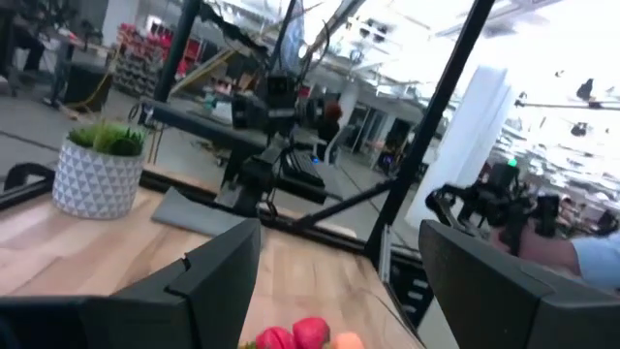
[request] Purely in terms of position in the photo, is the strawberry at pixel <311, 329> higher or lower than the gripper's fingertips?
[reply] Lower.
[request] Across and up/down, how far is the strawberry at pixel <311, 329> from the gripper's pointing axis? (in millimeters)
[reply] 12 millimeters left and 253 millimeters down.
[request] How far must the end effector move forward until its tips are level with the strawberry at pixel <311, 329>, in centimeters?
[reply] About 20.4 centimeters.
